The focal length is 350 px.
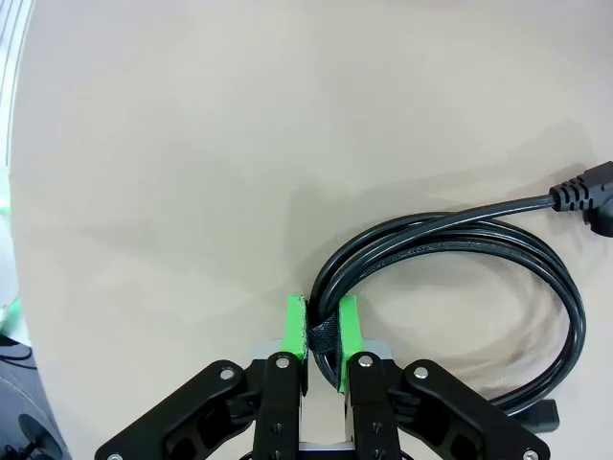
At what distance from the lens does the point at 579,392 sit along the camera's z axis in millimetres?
175

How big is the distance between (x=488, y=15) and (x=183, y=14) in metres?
0.157

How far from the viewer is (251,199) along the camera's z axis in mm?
161

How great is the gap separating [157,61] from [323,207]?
0.114 meters

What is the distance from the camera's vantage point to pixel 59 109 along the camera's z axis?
15.7 cm

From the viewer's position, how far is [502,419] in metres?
0.074

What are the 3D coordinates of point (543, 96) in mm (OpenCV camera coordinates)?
(124, -75, 141)

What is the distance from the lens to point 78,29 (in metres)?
0.146

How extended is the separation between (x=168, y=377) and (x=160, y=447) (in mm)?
128

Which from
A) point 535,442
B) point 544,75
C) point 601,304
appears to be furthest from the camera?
point 601,304

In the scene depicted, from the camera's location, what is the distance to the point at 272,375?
0.321 feet

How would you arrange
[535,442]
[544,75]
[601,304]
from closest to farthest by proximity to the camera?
[535,442] → [544,75] → [601,304]

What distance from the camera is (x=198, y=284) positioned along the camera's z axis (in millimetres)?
172

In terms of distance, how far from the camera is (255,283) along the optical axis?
0.170m

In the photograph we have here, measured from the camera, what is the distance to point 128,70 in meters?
0.151

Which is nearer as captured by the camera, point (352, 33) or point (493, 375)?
point (352, 33)

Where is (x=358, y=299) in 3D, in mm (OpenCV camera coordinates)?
(25, 30, 168)

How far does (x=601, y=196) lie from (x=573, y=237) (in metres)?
0.034

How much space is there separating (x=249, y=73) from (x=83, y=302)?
0.537 feet

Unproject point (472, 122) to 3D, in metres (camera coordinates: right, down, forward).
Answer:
(0.079, -0.056, 0.147)

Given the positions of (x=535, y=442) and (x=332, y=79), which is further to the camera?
(x=332, y=79)

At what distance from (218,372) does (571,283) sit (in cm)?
16.5

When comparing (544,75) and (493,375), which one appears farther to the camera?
(493,375)
